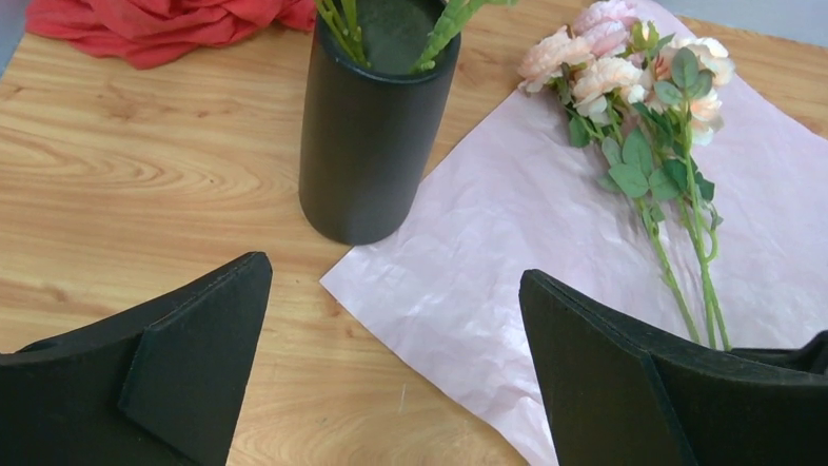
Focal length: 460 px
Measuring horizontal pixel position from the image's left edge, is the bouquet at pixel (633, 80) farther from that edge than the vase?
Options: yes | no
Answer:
yes
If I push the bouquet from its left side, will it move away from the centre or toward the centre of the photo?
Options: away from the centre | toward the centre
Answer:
away from the centre
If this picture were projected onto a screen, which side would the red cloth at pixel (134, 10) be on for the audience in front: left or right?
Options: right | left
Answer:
left
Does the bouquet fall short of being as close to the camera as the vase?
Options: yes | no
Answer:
yes
